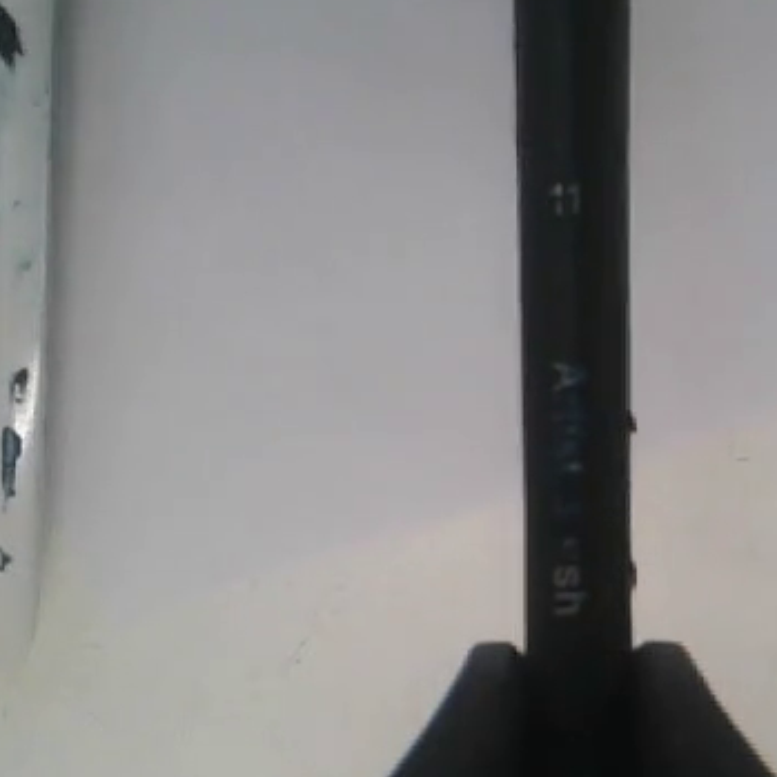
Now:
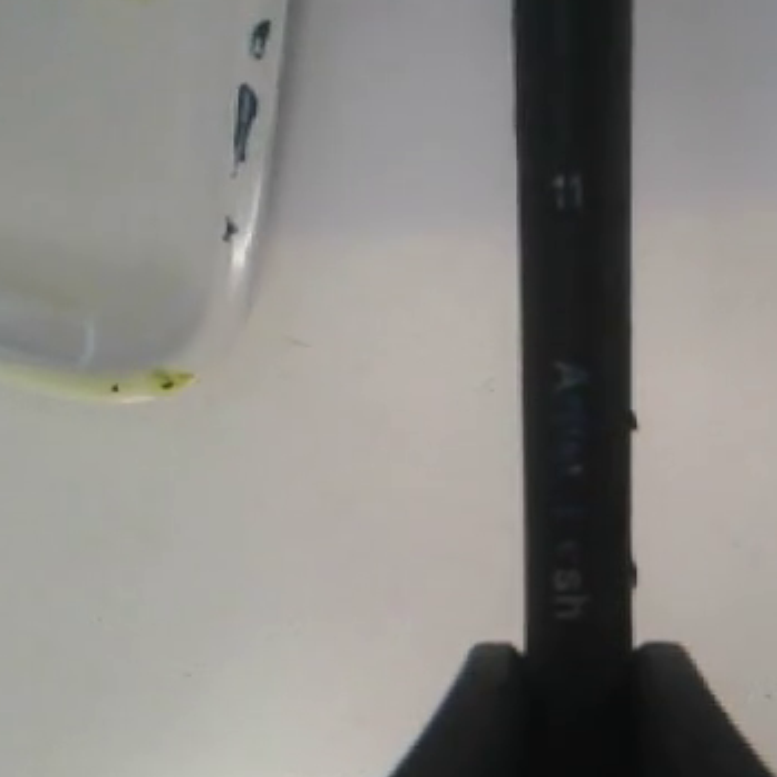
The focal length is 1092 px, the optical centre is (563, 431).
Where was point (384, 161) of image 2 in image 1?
[160, 473]
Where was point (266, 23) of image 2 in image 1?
[24, 371]
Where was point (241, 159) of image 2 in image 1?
[10, 494]
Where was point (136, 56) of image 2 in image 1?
out of view
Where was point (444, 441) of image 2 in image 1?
[254, 726]
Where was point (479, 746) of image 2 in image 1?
on the gripper
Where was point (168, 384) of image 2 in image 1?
out of view
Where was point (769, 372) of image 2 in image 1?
hidden
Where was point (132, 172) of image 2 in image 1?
out of view
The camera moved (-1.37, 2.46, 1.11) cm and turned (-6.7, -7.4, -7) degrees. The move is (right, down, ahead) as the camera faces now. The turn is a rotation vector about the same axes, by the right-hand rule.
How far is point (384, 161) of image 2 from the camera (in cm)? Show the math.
In image 1: (160, 473)
Lens distortion: small
Corrected for the turn = (160, 473) rotated by (6.7, 7.4, 7) degrees = (318, 307)
Disparity in y = 307 - 161 = 146 px
Pixels from centre = 307 - 431 = -124 px
Depth = (focal length * move down - pixels from centre * move ahead) / disparity = (1092 * 2.46 - (-124) * 1.11) / 146 = (2686.32 - (-137.64)) / 146 = 2823.96 / 146 = 19.3 cm
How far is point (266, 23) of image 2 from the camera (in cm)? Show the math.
In image 1: (24, 371)
Lens distortion: small
Corrected for the turn = (24, 371) rotated by (6.7, 7.4, 7) degrees = (201, 193)
Disparity in y = 193 - 23 = 170 px
Pixels from centre = 193 - 431 = -238 px
Depth = (focal length * move down - pixels from centre * move ahead) / disparity = (1092 * 2.46 - (-238) * 1.11) / 170 = (2686.32 - (-264.18)) / 170 = 2950.5 / 170 = 17.4 cm
